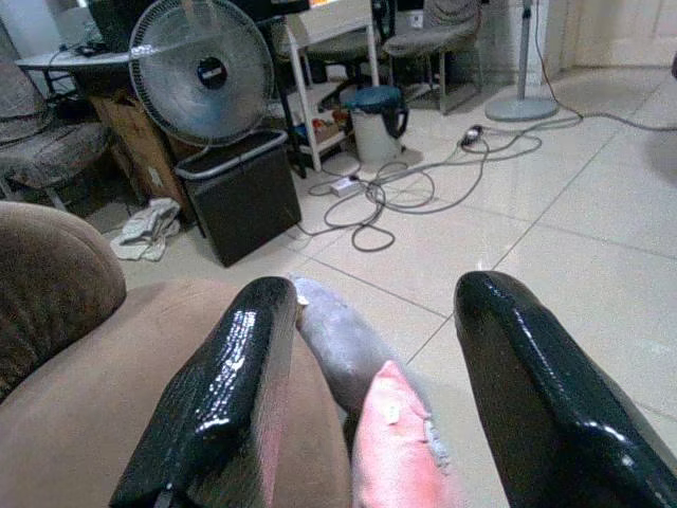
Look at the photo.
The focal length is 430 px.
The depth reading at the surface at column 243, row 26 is 54 inches.
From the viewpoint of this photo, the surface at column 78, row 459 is 22 inches away.
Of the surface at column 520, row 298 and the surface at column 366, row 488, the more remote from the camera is the surface at column 366, row 488.
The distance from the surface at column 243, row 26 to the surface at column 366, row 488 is 54 inches.
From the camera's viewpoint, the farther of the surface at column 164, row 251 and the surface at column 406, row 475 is the surface at column 164, row 251.
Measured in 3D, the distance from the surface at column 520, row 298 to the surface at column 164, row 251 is 68 inches.
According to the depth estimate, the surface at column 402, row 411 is 23 inches from the camera.
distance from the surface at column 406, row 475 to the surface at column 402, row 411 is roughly 3 inches
